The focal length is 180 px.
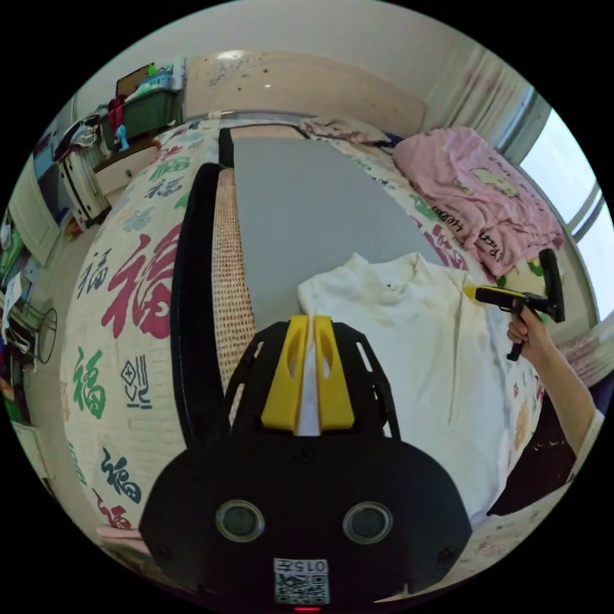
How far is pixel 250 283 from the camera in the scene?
9.25 inches

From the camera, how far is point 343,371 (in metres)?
0.081

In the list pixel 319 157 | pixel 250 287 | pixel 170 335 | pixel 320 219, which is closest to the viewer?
pixel 170 335

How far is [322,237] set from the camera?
0.300 meters

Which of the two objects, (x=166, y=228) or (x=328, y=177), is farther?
(x=328, y=177)

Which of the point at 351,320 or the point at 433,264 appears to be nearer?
the point at 351,320

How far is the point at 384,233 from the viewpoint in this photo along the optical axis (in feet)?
1.143

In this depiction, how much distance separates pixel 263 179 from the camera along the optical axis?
0.357 meters

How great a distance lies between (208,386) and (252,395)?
14.0 centimetres

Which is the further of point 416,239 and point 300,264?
point 416,239

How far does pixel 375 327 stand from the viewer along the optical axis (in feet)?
0.772

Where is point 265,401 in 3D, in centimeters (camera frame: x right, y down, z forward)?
(-1.8, 3.6, 6.7)

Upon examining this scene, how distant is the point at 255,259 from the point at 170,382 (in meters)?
0.198

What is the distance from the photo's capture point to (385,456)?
0.043 meters

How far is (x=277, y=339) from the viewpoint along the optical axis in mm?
98

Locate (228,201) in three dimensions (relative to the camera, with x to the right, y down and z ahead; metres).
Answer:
(-0.163, -0.227, 0.302)

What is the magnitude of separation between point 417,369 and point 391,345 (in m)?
0.059

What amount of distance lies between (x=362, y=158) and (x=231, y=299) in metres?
0.824

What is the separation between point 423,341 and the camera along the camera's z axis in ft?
0.804

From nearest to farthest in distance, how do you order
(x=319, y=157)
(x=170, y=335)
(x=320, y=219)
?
(x=170, y=335), (x=320, y=219), (x=319, y=157)

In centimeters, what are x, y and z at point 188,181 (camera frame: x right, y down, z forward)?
(-31.1, -33.8, 32.5)

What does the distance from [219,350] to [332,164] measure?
63.6 cm

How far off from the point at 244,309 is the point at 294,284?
0.250 feet
